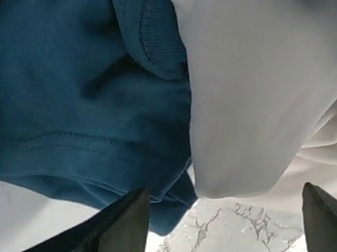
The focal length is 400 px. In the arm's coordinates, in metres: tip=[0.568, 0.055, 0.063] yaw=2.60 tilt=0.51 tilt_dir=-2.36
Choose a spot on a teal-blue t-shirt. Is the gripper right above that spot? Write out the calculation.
Teal-blue t-shirt: pixel (71, 105)
Where the gripper would land: (212, 150)
Gap right in the image ≈ -0.050 m
Gap up in the image ≈ 0.038 m
Image right, in the arm's axes = (cos(yaw), sin(yaw)) = (cos(2.60), sin(2.60)) = (-0.857, 0.516)
Image up, in the arm's axes = (-sin(yaw), cos(yaw)) = (-0.516, -0.857)
Move = gap right · image right + gap up · image up = -0.050 · (-0.857, 0.516) + 0.038 · (-0.516, -0.857) = (0.023, -0.058) m
Target = tip + move = (0.568, 0.055) + (0.023, -0.058) = (0.591, -0.003) m
Length of the move = √(0.023² + (-0.058)²) = 0.062 m
Lined up (within 0.02 m)? 0.062 ≥ 0.02, so no
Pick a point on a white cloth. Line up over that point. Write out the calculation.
White cloth: pixel (253, 54)
Where the gripper would land: (212, 150)
Gap right in the image ≈ 0.006 m
Gap up in the image ≈ 0.056 m
Image right, in the arm's axes = (cos(yaw), sin(yaw)) = (cos(2.60), sin(2.60)) = (-0.857, 0.516)
Image up, in the arm's axes = (-sin(yaw), cos(yaw)) = (-0.516, -0.857)
Move = gap right · image right + gap up · image up = 0.006 · (-0.857, 0.516) + 0.056 · (-0.516, -0.857) = (-0.034, -0.045) m
Target = tip + move = (0.568, 0.055) + (-0.034, -0.045) = (0.534, 0.010) m
Length of the move = √((-0.034)² + (-0.045)²) = 0.056 m
Lined up already (within 0.02 m)? 0.056 ≥ 0.02, so no
